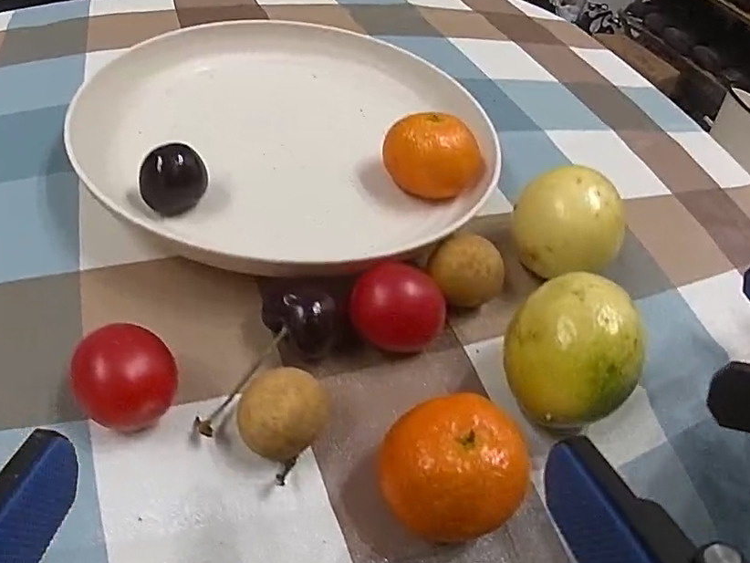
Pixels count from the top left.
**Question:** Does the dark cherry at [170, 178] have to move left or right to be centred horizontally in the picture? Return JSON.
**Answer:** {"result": "right"}

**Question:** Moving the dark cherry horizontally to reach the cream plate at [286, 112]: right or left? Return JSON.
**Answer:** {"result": "right"}

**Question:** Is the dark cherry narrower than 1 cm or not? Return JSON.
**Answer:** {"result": false}

